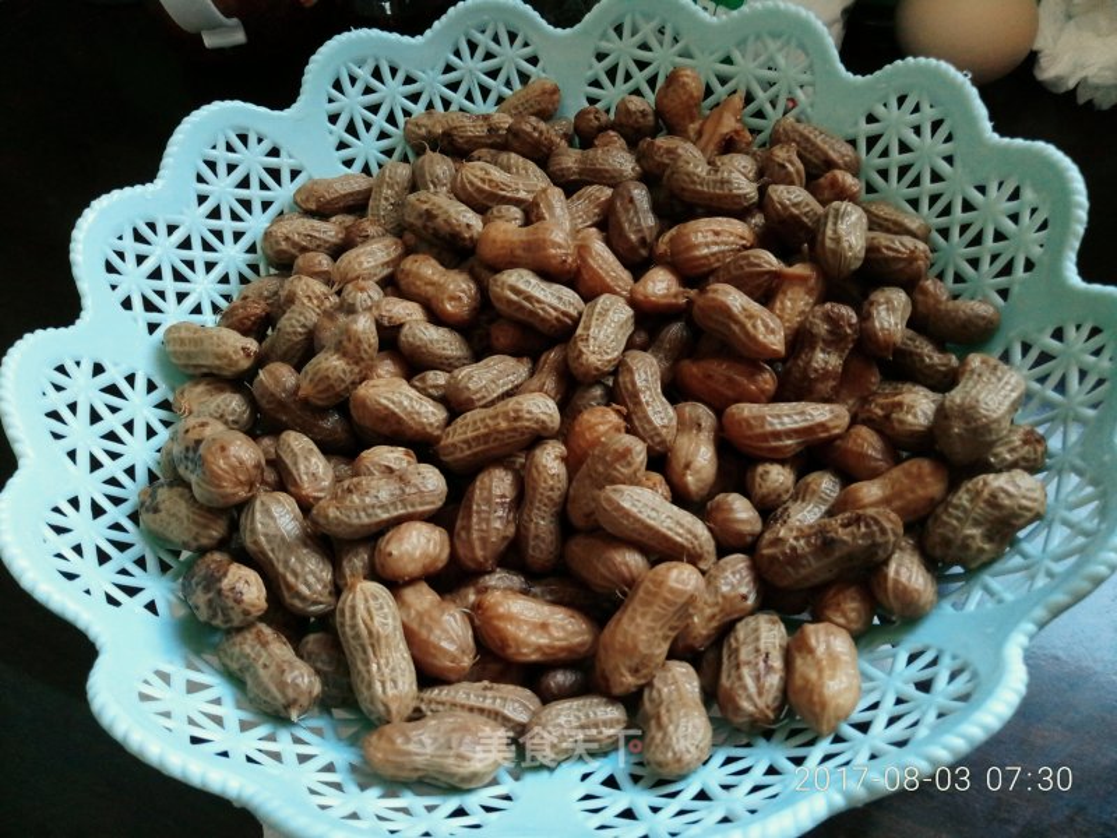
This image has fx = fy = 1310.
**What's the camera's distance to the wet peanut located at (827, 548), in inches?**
It's 12.5 inches away.

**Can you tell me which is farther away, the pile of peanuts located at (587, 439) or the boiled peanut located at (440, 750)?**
Probably the pile of peanuts.

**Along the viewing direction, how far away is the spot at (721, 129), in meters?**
It's roughly 0.403 meters from the lens.

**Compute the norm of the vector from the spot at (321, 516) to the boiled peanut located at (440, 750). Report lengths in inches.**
Straight line: 2.8 inches.

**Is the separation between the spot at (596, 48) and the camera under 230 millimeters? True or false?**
False.

